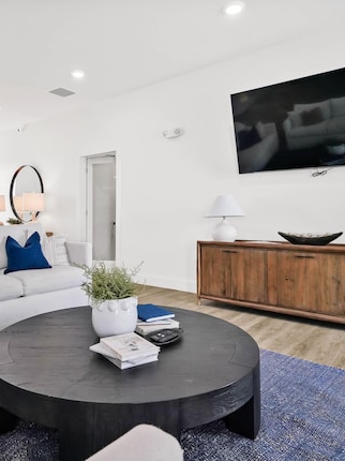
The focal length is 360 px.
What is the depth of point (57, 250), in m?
3.559
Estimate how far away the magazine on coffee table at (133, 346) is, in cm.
139.1
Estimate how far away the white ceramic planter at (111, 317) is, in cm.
156.2
